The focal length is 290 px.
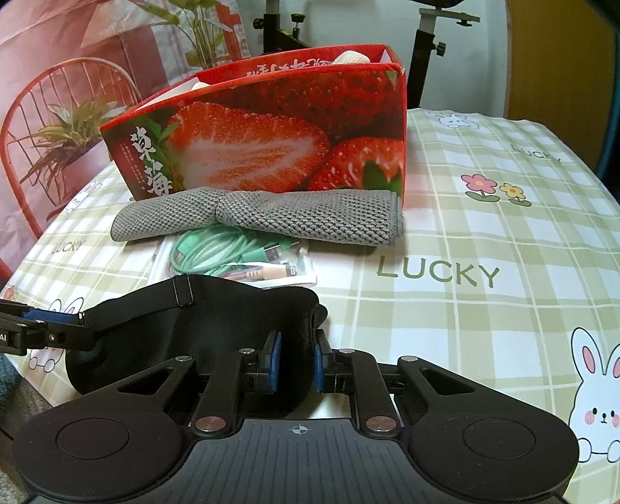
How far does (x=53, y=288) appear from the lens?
277mm

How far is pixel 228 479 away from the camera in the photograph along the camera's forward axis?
4.0 centimetres

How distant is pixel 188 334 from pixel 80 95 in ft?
2.31

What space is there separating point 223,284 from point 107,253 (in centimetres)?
22.3

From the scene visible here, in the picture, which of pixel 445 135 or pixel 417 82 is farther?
pixel 417 82

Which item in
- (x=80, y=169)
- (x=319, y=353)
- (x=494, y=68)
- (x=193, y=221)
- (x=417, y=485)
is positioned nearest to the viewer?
(x=417, y=485)

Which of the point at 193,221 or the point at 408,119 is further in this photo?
the point at 408,119

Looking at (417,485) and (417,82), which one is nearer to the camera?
(417,485)

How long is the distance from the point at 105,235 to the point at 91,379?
0.792ft

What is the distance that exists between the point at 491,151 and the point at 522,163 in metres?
0.05

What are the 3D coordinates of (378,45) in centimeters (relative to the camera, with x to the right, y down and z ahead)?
(11.1, -30.7, 29.4)

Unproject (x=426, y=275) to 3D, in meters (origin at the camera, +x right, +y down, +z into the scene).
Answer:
(0.092, 0.003, 0.190)

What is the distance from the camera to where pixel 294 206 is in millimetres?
216

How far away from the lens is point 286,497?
3.7 cm

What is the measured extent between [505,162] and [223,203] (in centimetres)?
33.7

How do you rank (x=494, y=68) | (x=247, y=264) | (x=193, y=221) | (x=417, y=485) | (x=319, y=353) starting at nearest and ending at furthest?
(x=417, y=485) < (x=319, y=353) < (x=247, y=264) < (x=193, y=221) < (x=494, y=68)

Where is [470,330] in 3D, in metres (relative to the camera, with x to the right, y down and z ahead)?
(0.108, 0.037, 0.154)

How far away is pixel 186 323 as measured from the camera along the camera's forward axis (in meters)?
0.16

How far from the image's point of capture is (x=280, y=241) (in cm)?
23.0

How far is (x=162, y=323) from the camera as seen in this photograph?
164mm

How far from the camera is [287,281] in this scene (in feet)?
0.67

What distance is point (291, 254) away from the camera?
0.731 feet

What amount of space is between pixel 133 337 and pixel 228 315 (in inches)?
2.79
